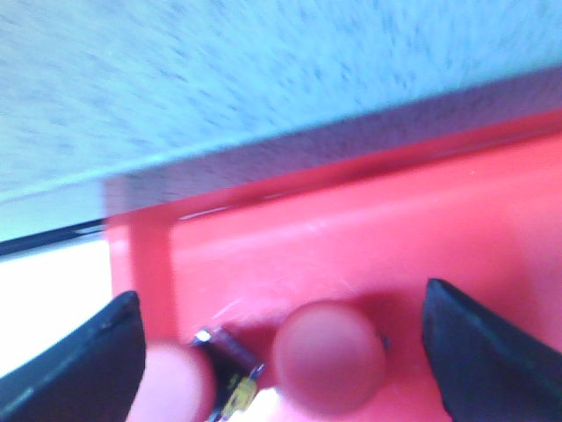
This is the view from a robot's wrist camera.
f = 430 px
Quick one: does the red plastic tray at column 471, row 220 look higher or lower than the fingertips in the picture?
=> The red plastic tray at column 471, row 220 is higher in the picture.
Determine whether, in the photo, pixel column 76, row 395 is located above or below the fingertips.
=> In the photo, pixel column 76, row 395 is below the fingertips.
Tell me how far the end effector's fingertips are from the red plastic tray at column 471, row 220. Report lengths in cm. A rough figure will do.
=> The Euclidean distance from the gripper fingertips to the red plastic tray at column 471, row 220 is 14 centimeters.
